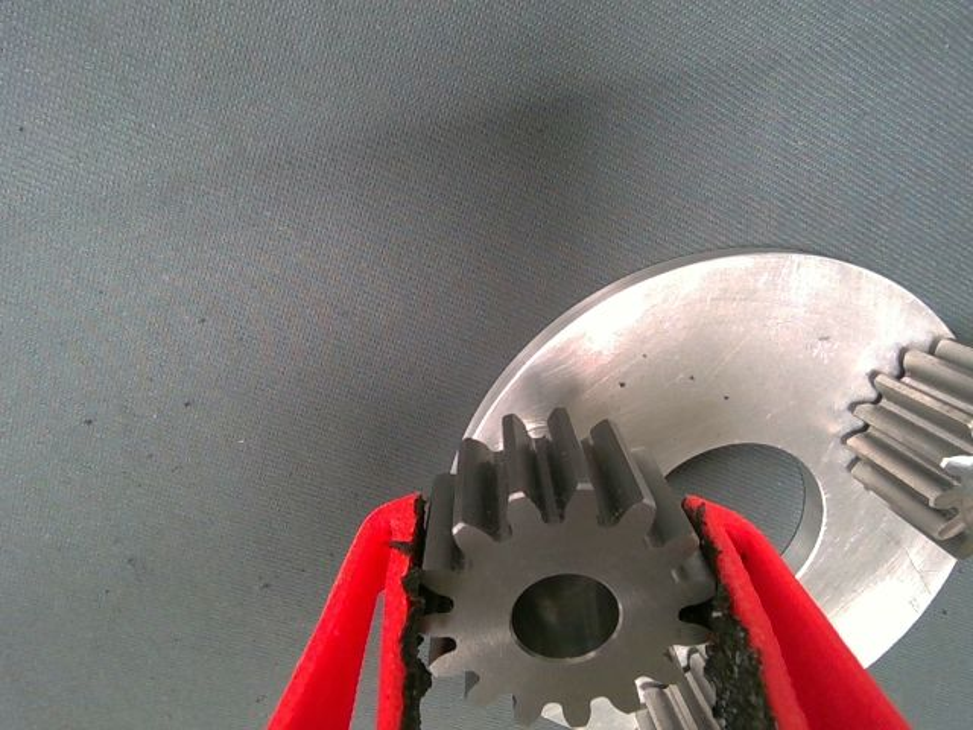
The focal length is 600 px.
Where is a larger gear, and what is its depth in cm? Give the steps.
Pixel: (566, 561)
Edges: (423, 568), (706, 568)
Size in the image = 706 - 423 = 283 px
True size ≈ 3.8 cm
Distance from the camera = focal length · true size / size in the image = 600 · 3.8 / 283 = 8.1 cm
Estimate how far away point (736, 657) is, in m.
0.07
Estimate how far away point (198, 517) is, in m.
0.13
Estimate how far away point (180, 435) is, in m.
0.13
